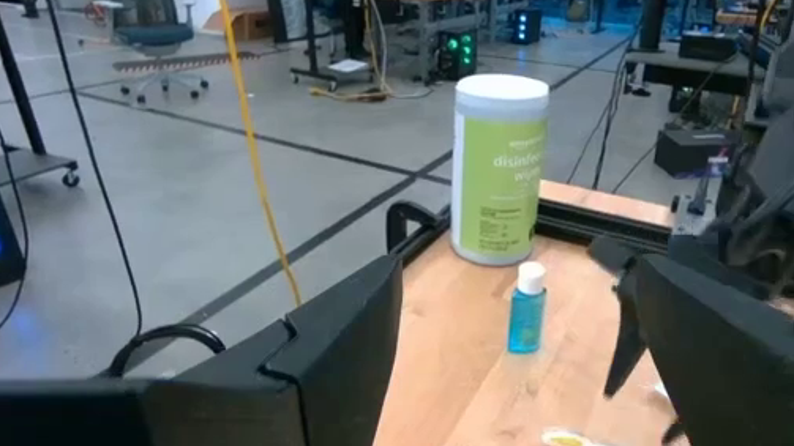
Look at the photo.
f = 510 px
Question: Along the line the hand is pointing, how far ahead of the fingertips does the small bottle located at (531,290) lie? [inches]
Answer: Roughly 11.7 inches.

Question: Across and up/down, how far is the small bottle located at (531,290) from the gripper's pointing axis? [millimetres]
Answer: The in-plane displacement from the gripper axis to the small bottle located at (531,290) amounts to 43 millimetres right and 190 millimetres down.

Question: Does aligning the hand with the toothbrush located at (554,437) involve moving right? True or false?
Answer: true

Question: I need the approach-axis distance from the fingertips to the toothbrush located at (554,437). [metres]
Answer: Roughly 0.211 metres ahead of the tips.

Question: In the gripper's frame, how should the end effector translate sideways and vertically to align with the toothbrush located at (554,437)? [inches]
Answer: To line the gripper up with the toothbrush located at (554,437) in its own frame, it should move 2.2 inches right and 10.6 inches down.

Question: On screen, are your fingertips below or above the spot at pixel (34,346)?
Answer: The fingertips appear above the spot at pixel (34,346) in the photo.

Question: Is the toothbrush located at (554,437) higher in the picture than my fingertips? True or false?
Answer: False.

